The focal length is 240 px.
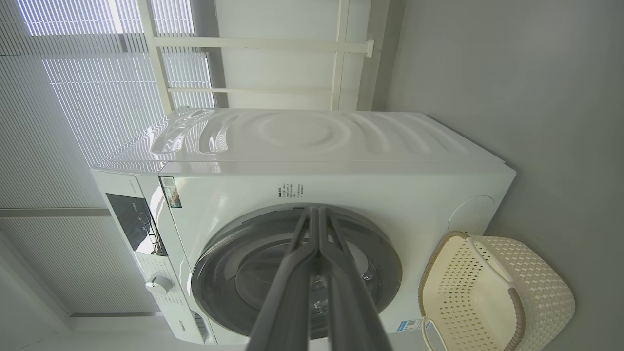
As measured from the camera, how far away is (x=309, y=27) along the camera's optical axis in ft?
3.785

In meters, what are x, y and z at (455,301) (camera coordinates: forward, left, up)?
(0.623, -0.389, -0.282)

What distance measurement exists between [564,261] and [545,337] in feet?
0.454

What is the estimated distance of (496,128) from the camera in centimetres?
54.7

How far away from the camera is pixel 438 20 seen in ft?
2.451

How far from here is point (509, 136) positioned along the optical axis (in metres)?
0.515

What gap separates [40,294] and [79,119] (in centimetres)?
174.3

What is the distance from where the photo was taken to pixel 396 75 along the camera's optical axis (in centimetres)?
106.1

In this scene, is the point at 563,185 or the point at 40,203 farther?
the point at 40,203

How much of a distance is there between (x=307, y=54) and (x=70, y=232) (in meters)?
2.139

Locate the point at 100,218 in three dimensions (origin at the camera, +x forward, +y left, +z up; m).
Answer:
(1.726, 1.539, -0.167)

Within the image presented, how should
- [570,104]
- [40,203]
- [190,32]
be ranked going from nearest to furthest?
[570,104] < [190,32] < [40,203]

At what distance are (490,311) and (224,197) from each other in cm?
68.7

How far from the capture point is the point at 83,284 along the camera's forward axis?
2.055 meters

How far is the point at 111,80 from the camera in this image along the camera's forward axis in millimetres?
1295

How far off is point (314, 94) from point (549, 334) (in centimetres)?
128.1

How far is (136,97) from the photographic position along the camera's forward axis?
1.350 m

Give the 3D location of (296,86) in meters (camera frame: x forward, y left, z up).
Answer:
(1.288, 0.072, 0.590)

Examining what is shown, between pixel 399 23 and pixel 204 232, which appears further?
pixel 399 23

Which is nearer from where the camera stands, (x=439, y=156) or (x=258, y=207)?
(x=258, y=207)

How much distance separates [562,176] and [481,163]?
0.133 meters

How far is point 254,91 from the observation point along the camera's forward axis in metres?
1.285

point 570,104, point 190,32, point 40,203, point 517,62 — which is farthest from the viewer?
point 40,203
